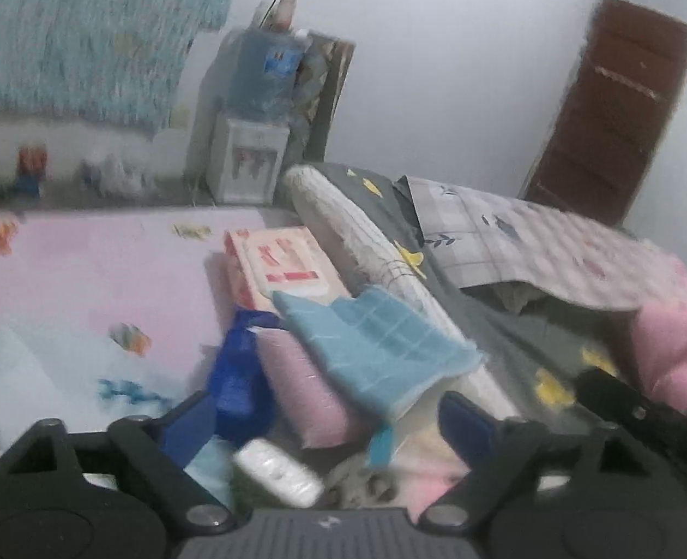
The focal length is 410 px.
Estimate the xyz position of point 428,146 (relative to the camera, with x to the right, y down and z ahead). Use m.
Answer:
(0.464, -0.728, 2.111)

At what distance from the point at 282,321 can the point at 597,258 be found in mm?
659

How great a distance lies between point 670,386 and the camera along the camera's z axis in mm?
411

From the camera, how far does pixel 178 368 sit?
34.0 cm

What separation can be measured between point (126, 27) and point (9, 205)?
0.85 meters

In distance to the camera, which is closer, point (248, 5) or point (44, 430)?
point (44, 430)

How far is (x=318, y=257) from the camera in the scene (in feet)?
1.51

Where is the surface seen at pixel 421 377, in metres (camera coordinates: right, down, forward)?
(0.058, 0.071, 0.289)

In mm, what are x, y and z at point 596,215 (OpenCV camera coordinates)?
(1609, -417, 2210)

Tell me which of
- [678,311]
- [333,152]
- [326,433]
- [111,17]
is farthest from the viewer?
[333,152]

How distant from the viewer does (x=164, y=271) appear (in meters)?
0.45

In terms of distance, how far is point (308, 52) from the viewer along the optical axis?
1482mm

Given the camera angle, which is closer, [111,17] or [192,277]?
[192,277]

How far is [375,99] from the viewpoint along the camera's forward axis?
6.022 feet

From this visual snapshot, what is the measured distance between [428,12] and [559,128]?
1308mm

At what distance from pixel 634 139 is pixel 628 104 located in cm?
23.5

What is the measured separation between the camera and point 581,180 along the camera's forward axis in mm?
2282

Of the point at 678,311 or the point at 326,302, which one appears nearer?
the point at 326,302

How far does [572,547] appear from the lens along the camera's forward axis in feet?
0.15

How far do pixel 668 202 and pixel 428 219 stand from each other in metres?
2.20

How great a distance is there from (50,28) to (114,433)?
1.78m

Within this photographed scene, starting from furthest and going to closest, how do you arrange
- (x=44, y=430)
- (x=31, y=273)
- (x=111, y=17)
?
(x=111, y=17) > (x=31, y=273) > (x=44, y=430)

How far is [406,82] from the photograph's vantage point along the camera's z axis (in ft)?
6.05
